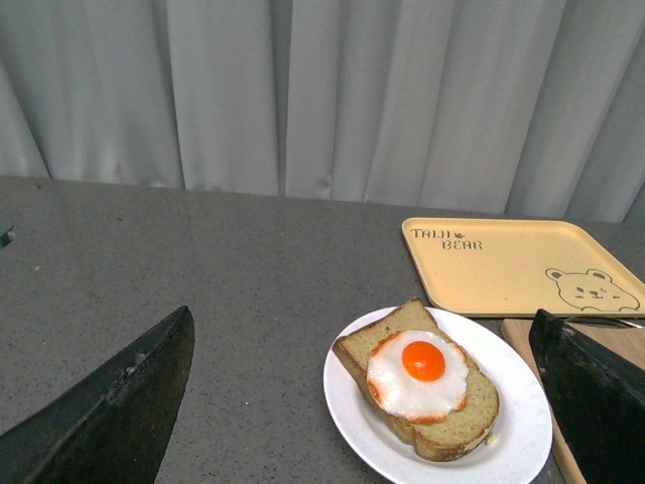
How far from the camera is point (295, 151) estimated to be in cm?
68.1

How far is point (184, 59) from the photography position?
61.5cm

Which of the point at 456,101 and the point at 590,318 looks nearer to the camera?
the point at 590,318

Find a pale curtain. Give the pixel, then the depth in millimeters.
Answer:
(303, 91), 619 millimeters

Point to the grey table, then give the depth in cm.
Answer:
(203, 262), 55.9 cm

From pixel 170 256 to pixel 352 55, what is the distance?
399 millimetres

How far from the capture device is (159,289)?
1.654ft

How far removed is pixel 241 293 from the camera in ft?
1.662

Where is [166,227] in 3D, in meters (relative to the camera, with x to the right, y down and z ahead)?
(-0.244, -0.032, 0.632)

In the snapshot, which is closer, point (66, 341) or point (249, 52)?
point (66, 341)

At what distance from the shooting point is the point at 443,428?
317mm

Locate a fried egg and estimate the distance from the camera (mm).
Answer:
(418, 374), 337 mm

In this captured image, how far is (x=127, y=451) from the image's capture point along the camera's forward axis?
7.1 centimetres

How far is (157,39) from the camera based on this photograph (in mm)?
613

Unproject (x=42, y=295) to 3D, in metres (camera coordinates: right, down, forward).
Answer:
(-0.339, 0.058, 0.484)

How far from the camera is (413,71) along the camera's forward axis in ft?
1.954

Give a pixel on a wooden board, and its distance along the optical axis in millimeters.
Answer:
[625,342], 460 millimeters

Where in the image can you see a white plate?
(524,413)

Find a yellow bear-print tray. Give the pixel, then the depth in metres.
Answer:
(504, 273), 0.579 metres

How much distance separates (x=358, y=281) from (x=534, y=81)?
0.409 metres

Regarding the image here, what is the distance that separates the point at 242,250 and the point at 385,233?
23.2cm

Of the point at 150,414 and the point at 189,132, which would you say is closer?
the point at 150,414

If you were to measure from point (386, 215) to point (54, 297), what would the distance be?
20.03 inches
